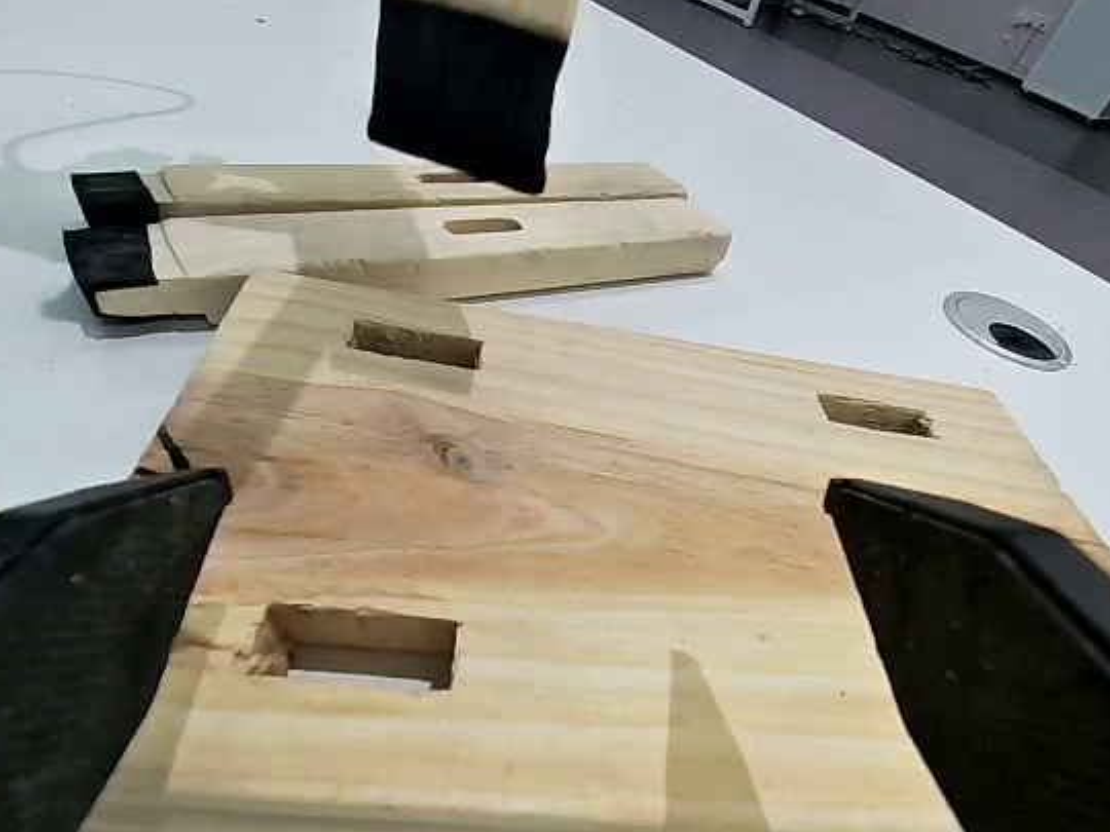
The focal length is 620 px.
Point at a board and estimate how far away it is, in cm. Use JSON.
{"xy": [459, 251], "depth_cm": 22.0}
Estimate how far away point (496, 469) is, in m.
0.144
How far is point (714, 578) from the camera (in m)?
0.134
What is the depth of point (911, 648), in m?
0.079
